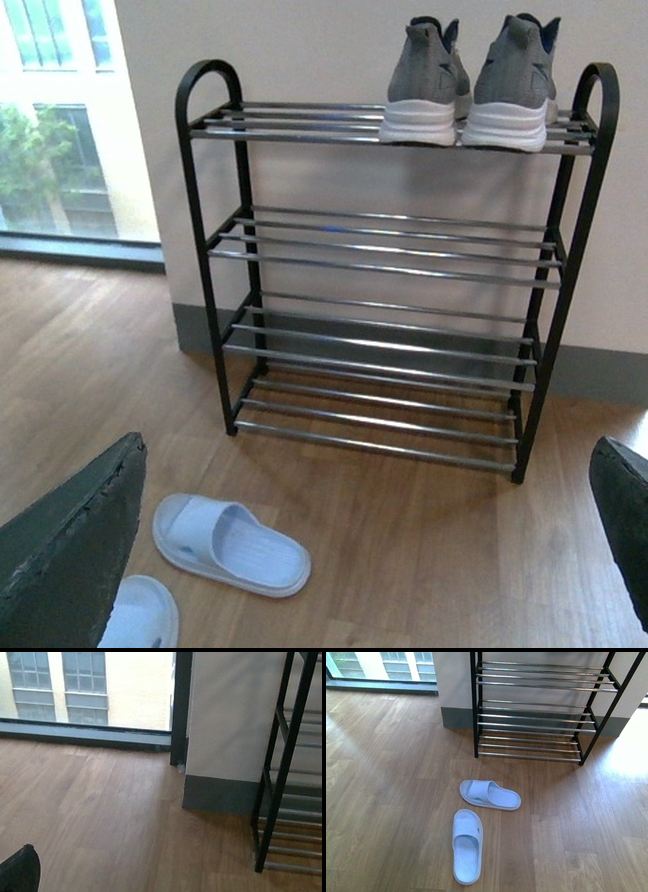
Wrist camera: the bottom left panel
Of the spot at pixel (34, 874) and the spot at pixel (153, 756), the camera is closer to the spot at pixel (34, 874).
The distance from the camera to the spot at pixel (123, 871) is 0.80 meters.
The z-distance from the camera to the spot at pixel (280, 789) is 0.67 meters.
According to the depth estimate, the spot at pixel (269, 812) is 0.70 meters from the camera.
